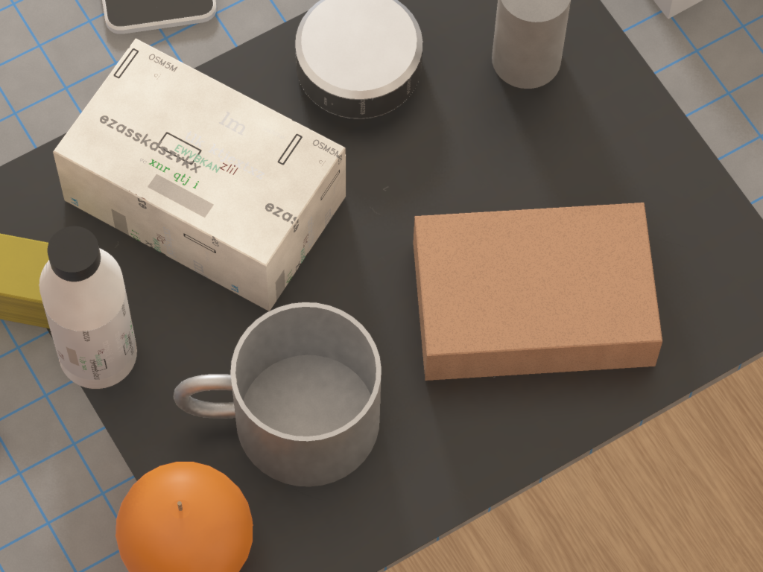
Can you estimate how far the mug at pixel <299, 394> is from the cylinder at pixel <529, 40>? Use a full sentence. Between the cylinder at pixel <529, 40> and the mug at pixel <299, 394>, the distance is 0.28 m.
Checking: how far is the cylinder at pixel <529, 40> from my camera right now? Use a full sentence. By my estimate, the cylinder at pixel <529, 40> is 1.58 m from the camera.
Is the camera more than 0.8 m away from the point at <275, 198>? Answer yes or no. Yes.
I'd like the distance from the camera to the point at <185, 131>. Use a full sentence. Relative to the camera, the point at <185, 131> sits at a depth of 1.54 m.
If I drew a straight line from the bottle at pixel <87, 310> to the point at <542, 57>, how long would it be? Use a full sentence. The distance of the bottle at pixel <87, 310> from the point at <542, 57> is about 0.36 m.
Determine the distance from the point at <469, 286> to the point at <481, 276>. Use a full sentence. A string stretched from the point at <469, 286> to the point at <481, 276> would measure 0.01 m.
